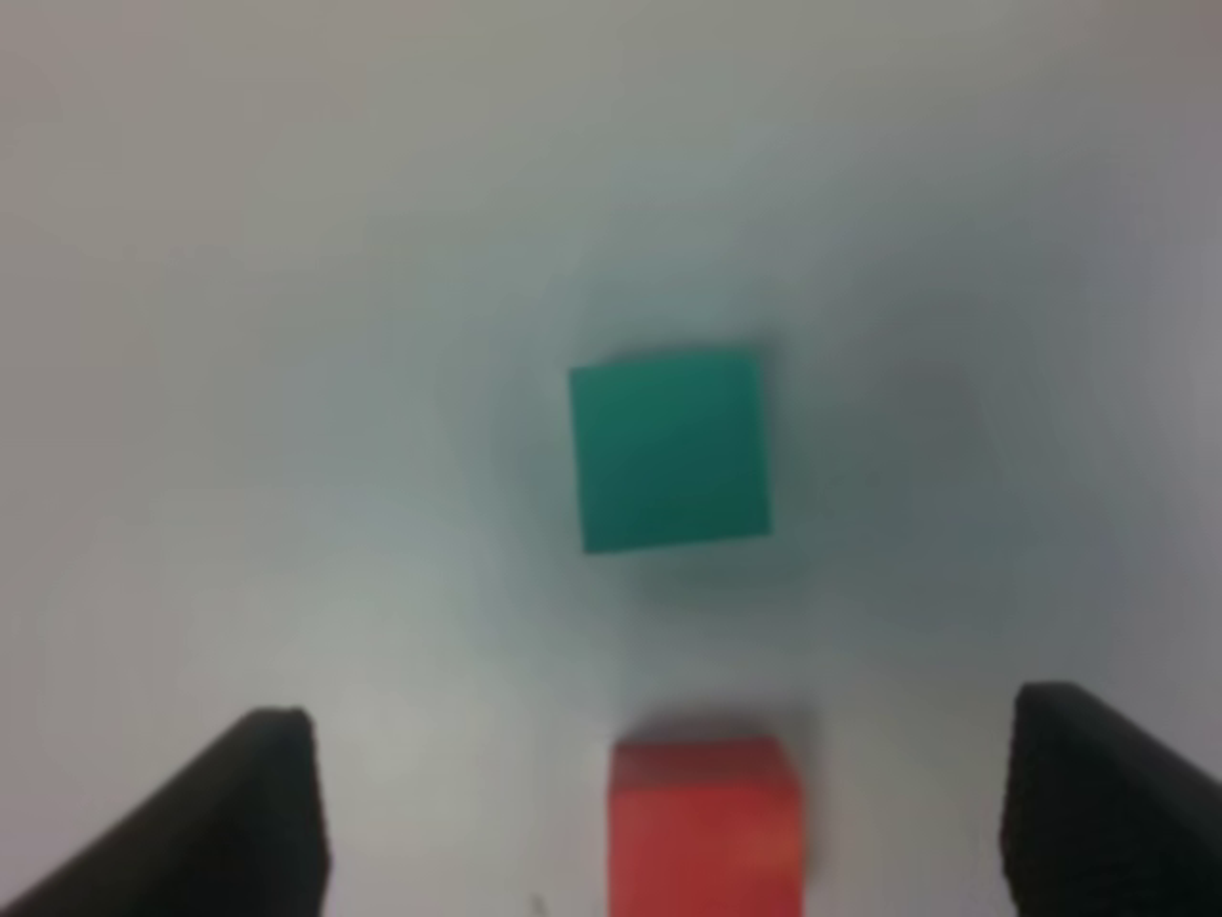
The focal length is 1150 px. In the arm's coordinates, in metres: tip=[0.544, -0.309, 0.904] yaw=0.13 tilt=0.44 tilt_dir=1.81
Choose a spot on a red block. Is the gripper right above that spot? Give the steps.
Red block: pixel (707, 812)
Where the gripper would land: (660, 632)
Offset right in the image ≈ 0.010 m
Offset up in the image ≈ -0.034 m
Image right, in the arm's axes = (cos(yaw), sin(yaw)) = (cos(0.13), sin(0.13)) = (0.992, 0.130)
Image up, in the arm's axes = (-sin(yaw), cos(yaw)) = (-0.130, 0.992)
Move = offset right × image right + offset up × image up = 0.010 × (0.992, 0.130) + (-0.034) × (-0.130, 0.992) = (0.014, -0.032) m
Target = tip + move = (0.544, -0.309) + (0.014, -0.032) = (0.558, -0.341) m
Length of the move = √(0.014² + (-0.032)²) = 0.035 m
Lined up (within 0.02 m)? 0.035 ≥ 0.02, so no
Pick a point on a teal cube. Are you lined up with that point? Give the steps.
Teal cube: pixel (669, 428)
Where the gripper would land: (660, 632)
Offset right in the image ≈ 0.003 m
Offset up in the image ≈ 0.043 m
Image right, in the arm's axes = (cos(yaw), sin(yaw)) = (cos(0.13), sin(0.13)) = (0.992, 0.130)
Image up, in the arm's axes = (-sin(yaw), cos(yaw)) = (-0.130, 0.992)
Move = offset right × image right + offset up × image up = 0.003 × (0.992, 0.130) + 0.043 × (-0.130, 0.992) = (-0.003, 0.043) m
Target = tip + move = (0.544, -0.309) + (-0.003, 0.043) = (0.541, -0.266) m
Length of the move = √((-0.003)² + 0.043²) = 0.043 m
Lined up (within 0.02 m)? 0.043 ≥ 0.02, so no
